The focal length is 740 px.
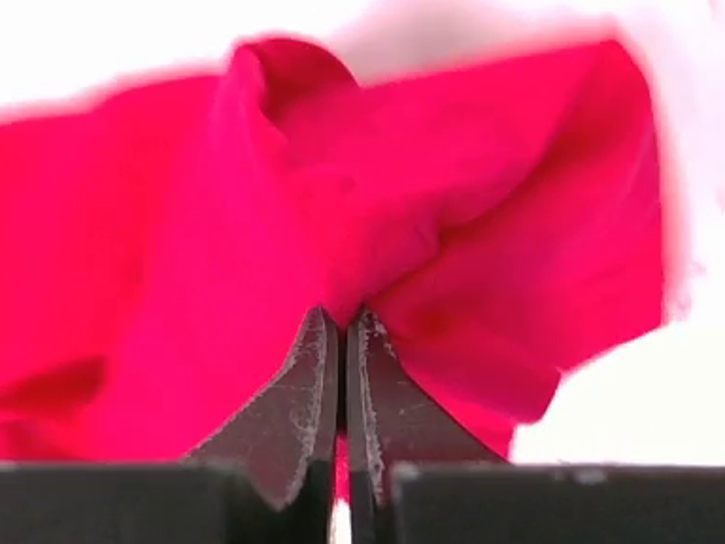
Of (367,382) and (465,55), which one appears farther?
(465,55)

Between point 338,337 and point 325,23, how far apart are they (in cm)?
17.7

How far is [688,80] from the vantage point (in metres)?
0.244

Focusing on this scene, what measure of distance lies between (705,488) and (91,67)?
0.307 metres

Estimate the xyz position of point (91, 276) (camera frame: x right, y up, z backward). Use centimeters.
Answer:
(-10.3, -0.2, -27.9)

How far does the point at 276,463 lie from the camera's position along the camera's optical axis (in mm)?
77

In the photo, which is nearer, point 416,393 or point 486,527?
point 486,527

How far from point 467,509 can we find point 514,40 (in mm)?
246

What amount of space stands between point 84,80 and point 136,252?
81 millimetres

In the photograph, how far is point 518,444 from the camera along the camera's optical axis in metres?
0.269

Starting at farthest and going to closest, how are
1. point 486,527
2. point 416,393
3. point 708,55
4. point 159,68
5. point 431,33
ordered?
point 159,68
point 431,33
point 708,55
point 416,393
point 486,527

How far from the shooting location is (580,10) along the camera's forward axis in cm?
25.0

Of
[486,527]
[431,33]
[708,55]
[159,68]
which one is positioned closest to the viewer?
[486,527]

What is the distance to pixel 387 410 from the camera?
0.307 feet

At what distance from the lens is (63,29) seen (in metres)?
0.299

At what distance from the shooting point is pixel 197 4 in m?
0.283

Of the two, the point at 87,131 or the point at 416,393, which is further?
the point at 87,131

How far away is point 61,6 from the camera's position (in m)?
0.298

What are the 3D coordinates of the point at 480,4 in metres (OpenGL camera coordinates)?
(0.042, 0.095, -0.257)

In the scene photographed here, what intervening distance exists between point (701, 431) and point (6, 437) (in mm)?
250

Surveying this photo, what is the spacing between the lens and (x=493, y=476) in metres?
0.034

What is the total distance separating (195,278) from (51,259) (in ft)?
0.198

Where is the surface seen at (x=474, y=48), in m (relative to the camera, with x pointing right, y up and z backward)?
(0.040, 0.080, -0.259)
